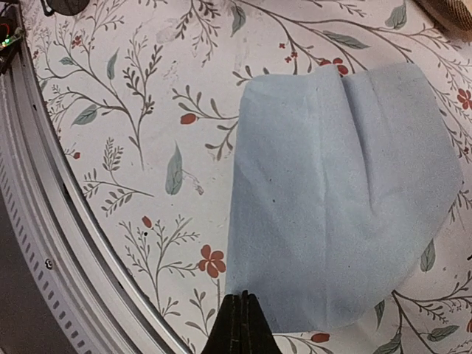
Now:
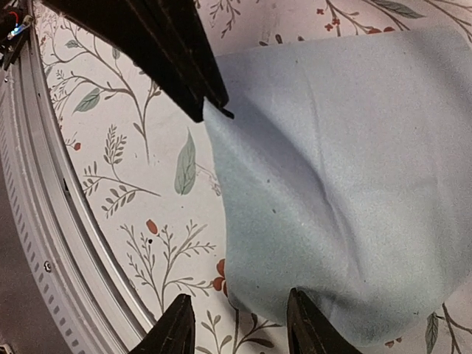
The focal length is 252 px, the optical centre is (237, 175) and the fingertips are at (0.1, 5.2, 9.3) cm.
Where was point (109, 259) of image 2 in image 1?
[109, 252]
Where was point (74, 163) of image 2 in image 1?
[74, 170]
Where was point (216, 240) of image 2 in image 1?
[200, 230]
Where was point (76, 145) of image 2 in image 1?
[75, 154]
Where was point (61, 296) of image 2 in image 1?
[61, 290]
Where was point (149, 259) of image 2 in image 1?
[144, 249]
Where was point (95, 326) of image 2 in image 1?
[95, 315]
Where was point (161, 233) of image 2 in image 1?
[155, 226]
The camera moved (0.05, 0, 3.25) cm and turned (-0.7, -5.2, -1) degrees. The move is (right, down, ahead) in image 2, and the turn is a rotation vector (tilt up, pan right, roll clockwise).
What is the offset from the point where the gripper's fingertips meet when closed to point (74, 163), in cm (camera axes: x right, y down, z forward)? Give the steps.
In image 1: (74, 170)
Lens distortion: large, but it has little effect on this depth
With the camera's turn undone = (74, 170) rotated by (0.7, 5.2, 1) degrees = (105, 165)
Disparity in x = 105 - 74 = 31 px
Pixels from centre = 105 - 237 = -132 px
Depth = (focal length * move right - pixels from centre * move ahead) / disparity = (252 * 0.05 - (-132) * 3.25) / 31 = (12.6 - (-429)) / 31 = 441.6 / 31 = 14.2 cm
Right of the camera: about -10.7 cm
Down from the camera: about -0.8 cm
From the fingertips = (right, down, depth) - fingertips = (-10.7, -0.8, 14.2) - (0.1, 5.2, 9.3) = (-10.8, -6.0, 4.9) cm
Is that point where the fingertips would close? no
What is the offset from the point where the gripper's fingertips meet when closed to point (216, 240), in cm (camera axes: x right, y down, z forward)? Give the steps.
In image 1: (200, 230)
Lens distortion: small
With the camera's turn undone = (200, 230) rotated by (0.7, 5.2, 1) degrees = (222, 226)
Disparity in y = 226 - 240 = -14 px
Pixels from centre = 226 - 175 = 51 px
Depth = (focal length * move down - pixels from centre * move ahead) / disparity = (252 * 0 - 51 * 3.25) / (-14) = (0 - 165.75) / (-14) = -165.75 / (-14) = 11.8 cm
Right of the camera = (x - centre x) * depth / focal length = (216 - 237) * 11.8 / 252 = -1.0 cm
Down from the camera = (y - centre y) * depth / focal length = (240 - 175) * 11.8 / 252 = 3.0 cm
From the fingertips = (right, down, depth) - fingertips = (-1.0, 3.0, 11.8) - (0.1, 5.2, 9.3) = (-1.1, -2.2, 2.5) cm
Is that point where the fingertips would close? no
